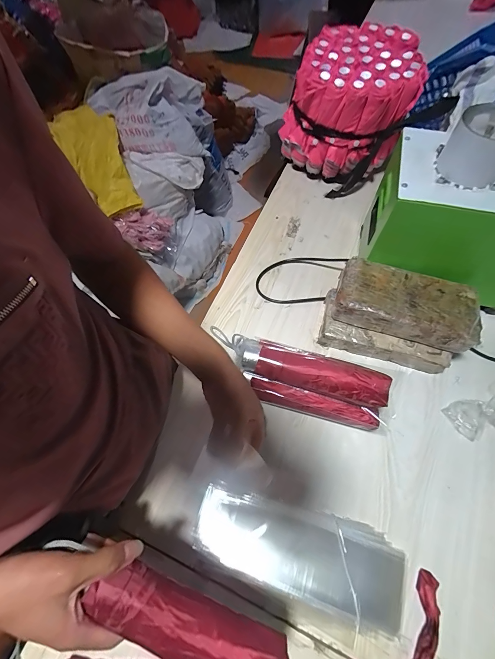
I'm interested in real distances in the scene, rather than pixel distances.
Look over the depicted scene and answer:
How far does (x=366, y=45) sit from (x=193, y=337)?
687mm

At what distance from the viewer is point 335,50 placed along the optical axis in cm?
58.3

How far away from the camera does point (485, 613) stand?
395 mm

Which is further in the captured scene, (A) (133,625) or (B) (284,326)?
(B) (284,326)

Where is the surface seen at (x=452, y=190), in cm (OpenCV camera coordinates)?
(29.4, -19.9, 41.8)

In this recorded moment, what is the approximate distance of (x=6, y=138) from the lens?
7.20 inches

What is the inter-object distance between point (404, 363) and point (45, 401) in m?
0.54

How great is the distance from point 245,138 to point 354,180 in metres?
1.41

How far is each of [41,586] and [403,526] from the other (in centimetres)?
46.4

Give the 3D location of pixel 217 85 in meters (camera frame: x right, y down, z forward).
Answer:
(-0.208, -1.699, 2.029)

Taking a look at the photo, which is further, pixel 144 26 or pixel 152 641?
pixel 144 26

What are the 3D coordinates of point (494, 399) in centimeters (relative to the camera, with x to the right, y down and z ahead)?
(43.2, 12.3, 51.0)

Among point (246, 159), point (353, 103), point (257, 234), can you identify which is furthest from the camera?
point (246, 159)

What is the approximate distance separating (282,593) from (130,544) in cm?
25.5

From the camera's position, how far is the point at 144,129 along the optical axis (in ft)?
3.73

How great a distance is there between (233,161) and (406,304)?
5.588 feet

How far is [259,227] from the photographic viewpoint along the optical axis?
723 millimetres

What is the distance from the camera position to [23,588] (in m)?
0.24

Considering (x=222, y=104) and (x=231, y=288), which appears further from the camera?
(x=222, y=104)

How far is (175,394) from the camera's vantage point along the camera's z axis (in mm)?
554

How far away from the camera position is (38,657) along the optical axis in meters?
0.39

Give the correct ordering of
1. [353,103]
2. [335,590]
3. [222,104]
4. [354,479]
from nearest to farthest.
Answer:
[335,590] → [354,479] → [353,103] → [222,104]

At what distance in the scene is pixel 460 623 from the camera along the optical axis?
15.46 inches
